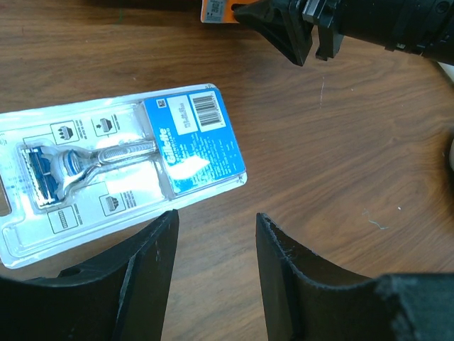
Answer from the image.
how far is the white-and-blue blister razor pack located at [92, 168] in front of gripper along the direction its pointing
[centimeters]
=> Around 5.5cm.
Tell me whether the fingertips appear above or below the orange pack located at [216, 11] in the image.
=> Below.
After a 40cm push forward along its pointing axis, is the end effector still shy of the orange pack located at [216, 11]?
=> No.
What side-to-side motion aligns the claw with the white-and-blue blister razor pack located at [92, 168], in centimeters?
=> Left: 9.2cm.
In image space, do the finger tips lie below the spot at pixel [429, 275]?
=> No.
